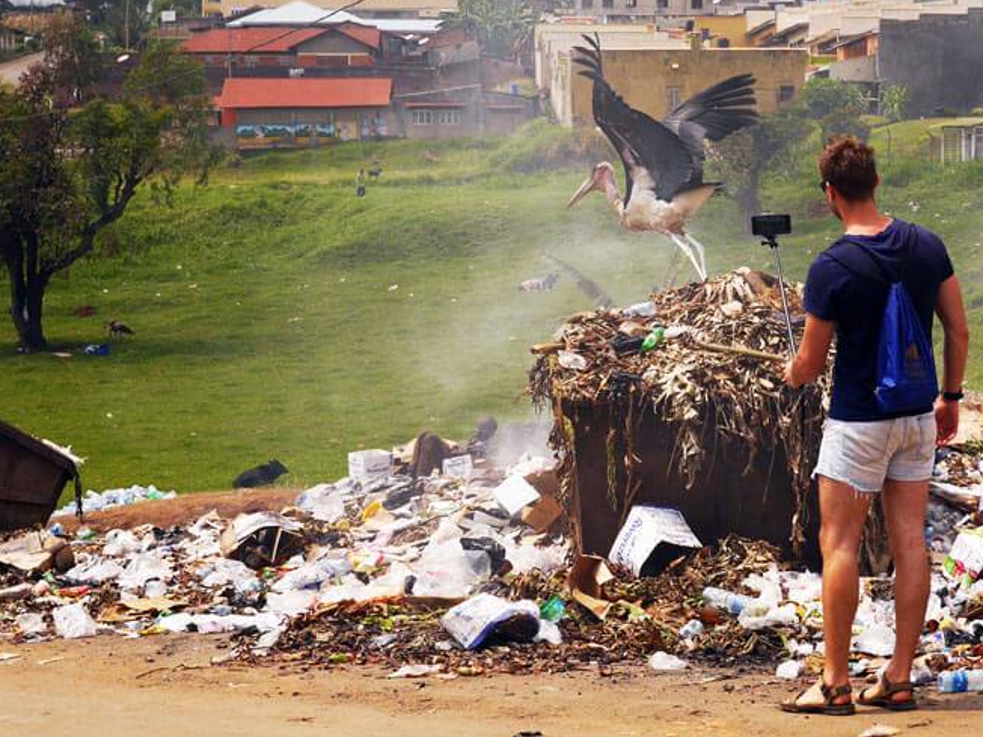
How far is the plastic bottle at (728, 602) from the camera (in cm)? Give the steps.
Opposite edges: (701, 593), (749, 608)
True span ≈ 21.3 cm
Span in pixels = √((749 - 701)² + (608 - 593)²) = 50 px
Focal length ≈ 1580 px
Depth = focal length · true span / span in pixels = 1580 · 21.3 / 50 = 673.1 cm
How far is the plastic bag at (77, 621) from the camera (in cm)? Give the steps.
Opposite edges: (52, 625), (97, 625)
True span ≈ 21.4 cm
Span in pixels = 97 - 52 = 45 px
Depth = focal length · true span / span in pixels = 1580 · 21.4 / 45 = 751.4 cm
